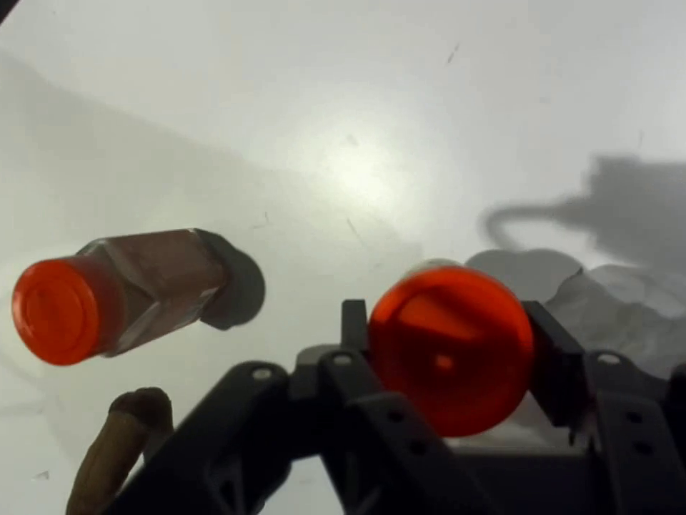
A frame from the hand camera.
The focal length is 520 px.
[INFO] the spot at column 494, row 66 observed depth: 25 centimetres
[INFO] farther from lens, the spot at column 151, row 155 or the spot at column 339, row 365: the spot at column 151, row 155
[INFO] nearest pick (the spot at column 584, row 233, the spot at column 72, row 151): the spot at column 584, row 233
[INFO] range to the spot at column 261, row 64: 29 centimetres
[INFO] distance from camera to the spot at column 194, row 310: 27 centimetres
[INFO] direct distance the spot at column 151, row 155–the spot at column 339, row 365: 24 centimetres
